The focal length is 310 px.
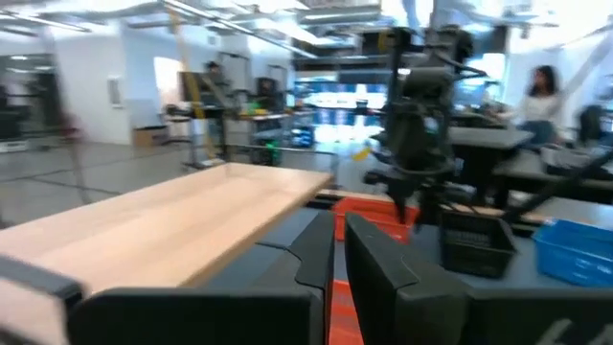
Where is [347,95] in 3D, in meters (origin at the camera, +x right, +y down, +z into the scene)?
(0.490, -1.027, 3.986)

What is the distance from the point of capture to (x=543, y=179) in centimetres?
86.6

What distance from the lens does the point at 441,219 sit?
2.095ft

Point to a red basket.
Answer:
(369,213)

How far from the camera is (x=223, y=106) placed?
3878 mm

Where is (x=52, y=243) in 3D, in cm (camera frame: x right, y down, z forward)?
(-19.8, 5.3, 23.7)

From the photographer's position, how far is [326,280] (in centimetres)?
6.5

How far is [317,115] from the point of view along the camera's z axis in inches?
161.20

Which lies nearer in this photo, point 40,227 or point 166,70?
point 40,227

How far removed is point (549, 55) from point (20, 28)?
626.5cm

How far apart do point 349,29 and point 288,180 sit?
13.391 ft

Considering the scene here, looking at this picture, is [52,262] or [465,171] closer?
[52,262]

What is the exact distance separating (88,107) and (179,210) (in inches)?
207.53

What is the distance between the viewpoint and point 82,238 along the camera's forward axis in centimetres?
25.0

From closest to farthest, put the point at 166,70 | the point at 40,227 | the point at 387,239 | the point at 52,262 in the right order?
1. the point at 387,239
2. the point at 52,262
3. the point at 40,227
4. the point at 166,70

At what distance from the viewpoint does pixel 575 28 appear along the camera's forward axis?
3.257m

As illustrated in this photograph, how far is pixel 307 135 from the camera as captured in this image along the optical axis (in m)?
4.153

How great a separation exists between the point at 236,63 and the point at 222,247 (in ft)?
14.402
